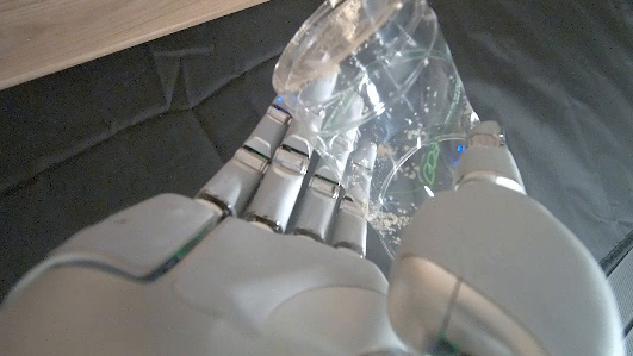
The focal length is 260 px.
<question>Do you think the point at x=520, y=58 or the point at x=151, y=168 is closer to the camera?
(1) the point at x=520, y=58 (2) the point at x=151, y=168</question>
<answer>(2)</answer>
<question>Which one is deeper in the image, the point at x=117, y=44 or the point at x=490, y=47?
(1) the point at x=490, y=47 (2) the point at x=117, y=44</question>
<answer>(1)</answer>
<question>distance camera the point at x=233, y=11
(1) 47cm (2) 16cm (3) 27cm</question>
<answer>(1)</answer>
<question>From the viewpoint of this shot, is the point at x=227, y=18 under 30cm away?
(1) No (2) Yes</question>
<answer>(1)</answer>
